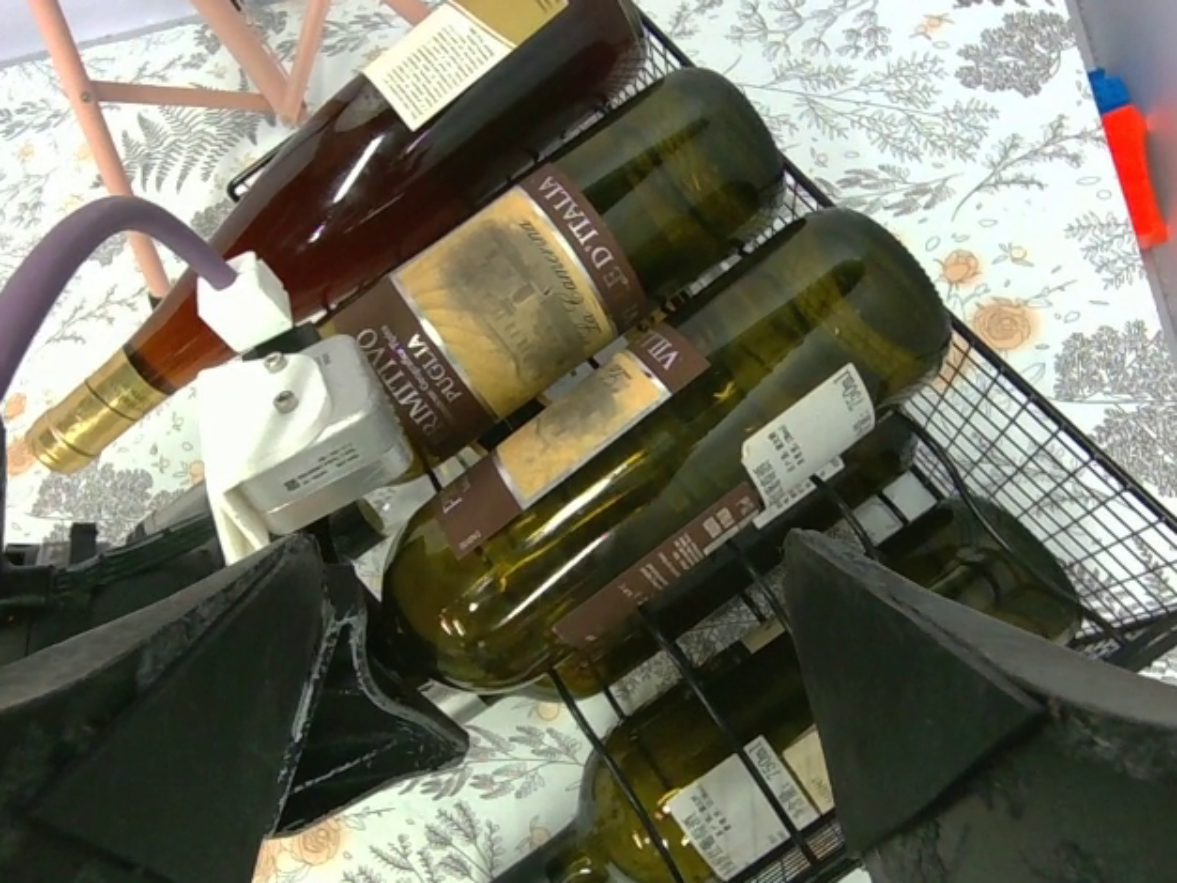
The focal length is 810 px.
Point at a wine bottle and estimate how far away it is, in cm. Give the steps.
Pixel: (684, 446)
Endpoints: (397, 647), (920, 270)
Size in the image = sqrt((920 - 397)^2 + (647 - 270)^2) = 645 px
Physical size: about 21.3 cm
Distance from the camera = focal length * physical size / size in the image = 810 * 21.3 / 645 = 26.7 cm
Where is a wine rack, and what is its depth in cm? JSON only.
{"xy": [1003, 451], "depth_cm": 39.8}
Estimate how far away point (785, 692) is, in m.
0.316
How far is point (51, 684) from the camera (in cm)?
7.8
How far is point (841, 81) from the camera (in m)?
0.487
